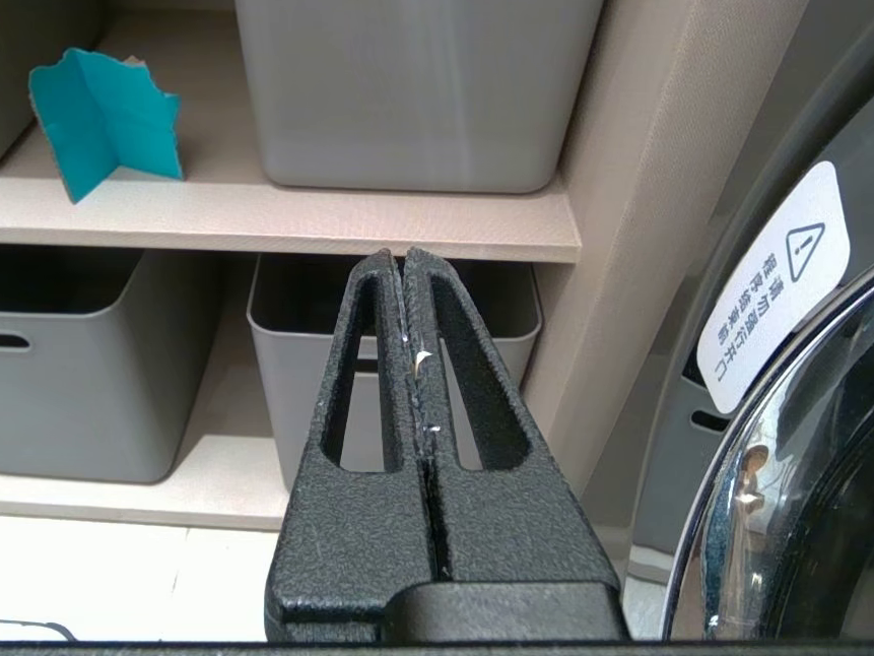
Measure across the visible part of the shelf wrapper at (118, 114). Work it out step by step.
Actual size ≈ 9.8 cm
Edges: (44, 132), (177, 101)
Size in pixels = √((177 − 44)² + (132 − 101)²) = 137 px
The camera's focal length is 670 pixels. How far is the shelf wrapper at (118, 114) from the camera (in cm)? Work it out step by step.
Distance from the camera = focal length × actual size ÷ size in pixels = 670 × 9.8 ÷ 137 = 47.9 cm
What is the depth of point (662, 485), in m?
0.31
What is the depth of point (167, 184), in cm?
53.5
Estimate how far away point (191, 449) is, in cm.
81.8
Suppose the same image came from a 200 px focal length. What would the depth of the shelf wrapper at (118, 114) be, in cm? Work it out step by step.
Distance from the camera = focal length × actual size ÷ size in pixels = 200 × 9.8 ÷ 137 = 14.3 cm
